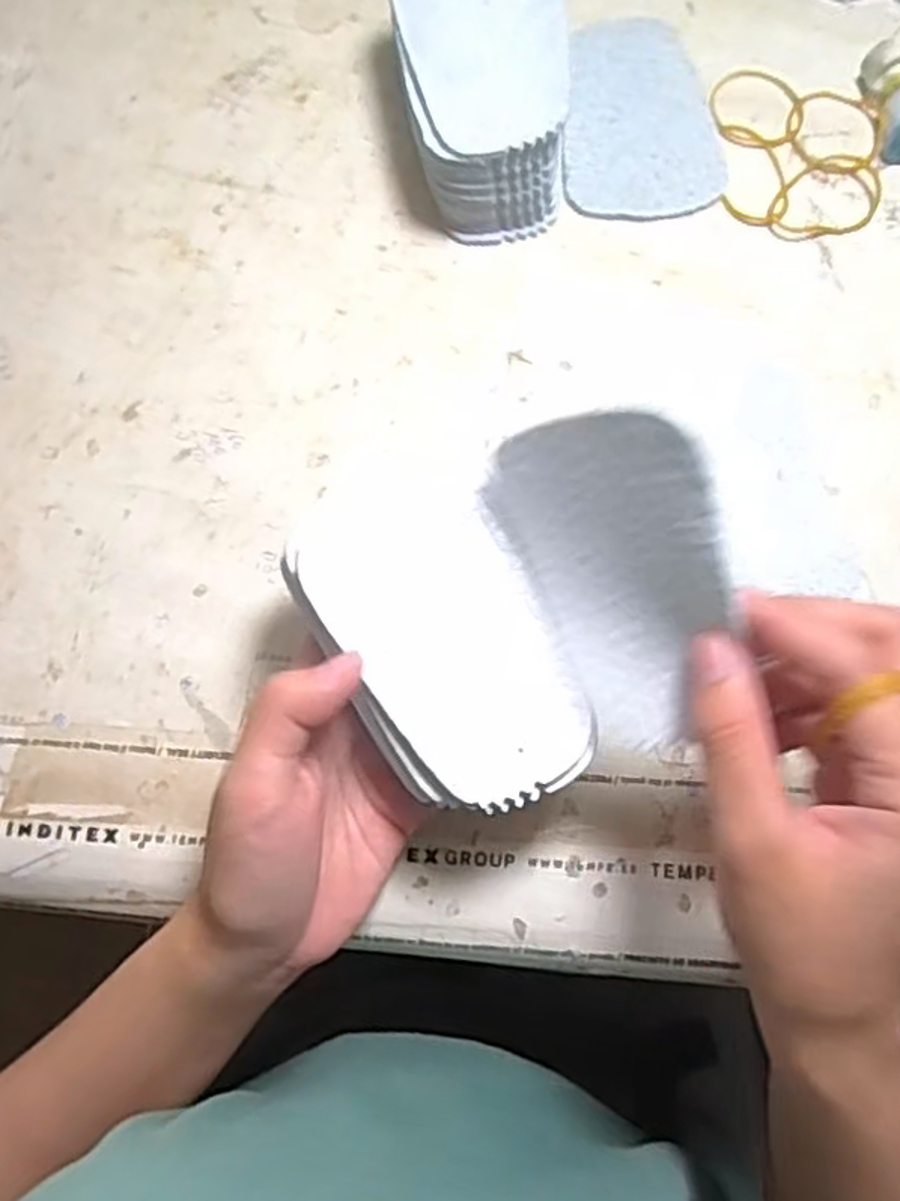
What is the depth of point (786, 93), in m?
0.39
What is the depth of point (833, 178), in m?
0.38
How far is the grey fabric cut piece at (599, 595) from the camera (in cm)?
24.5
